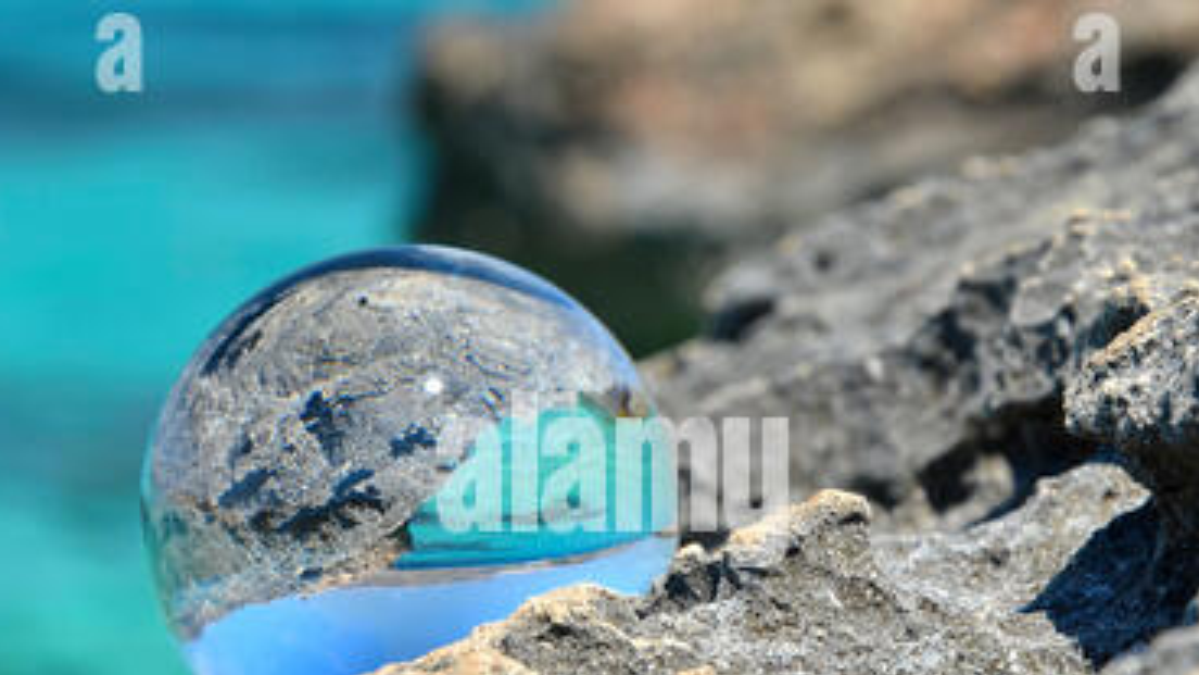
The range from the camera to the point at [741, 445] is 50.8 cm.
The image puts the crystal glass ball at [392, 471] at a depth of 39.5 cm.
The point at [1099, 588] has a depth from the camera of 38.8 cm.
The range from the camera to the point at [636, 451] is 41.8 cm.
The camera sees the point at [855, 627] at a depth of 38.0 cm.
